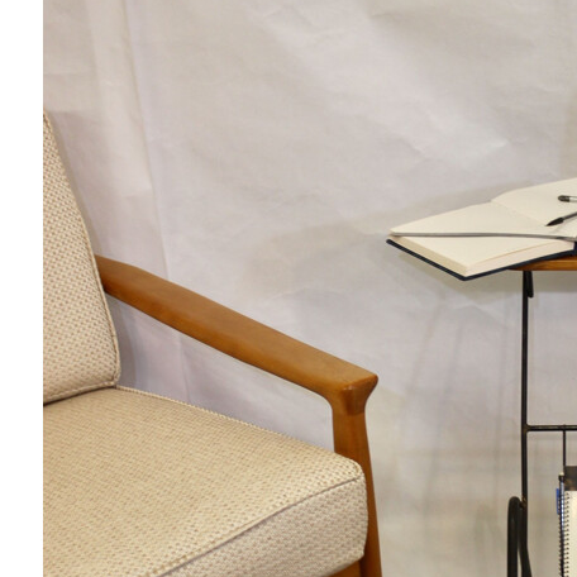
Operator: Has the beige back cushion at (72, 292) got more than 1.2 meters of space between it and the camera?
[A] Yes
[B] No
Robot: [A]
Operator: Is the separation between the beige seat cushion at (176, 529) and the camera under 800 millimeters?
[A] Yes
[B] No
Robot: [B]
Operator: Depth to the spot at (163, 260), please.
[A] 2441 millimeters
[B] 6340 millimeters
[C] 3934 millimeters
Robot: [A]
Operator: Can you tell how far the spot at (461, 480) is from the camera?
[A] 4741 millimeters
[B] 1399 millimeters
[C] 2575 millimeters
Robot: [C]
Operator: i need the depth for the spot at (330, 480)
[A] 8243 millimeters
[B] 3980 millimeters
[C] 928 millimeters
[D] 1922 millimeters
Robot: [D]
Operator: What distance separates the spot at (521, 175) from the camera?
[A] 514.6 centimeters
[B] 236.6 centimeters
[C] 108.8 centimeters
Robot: [B]
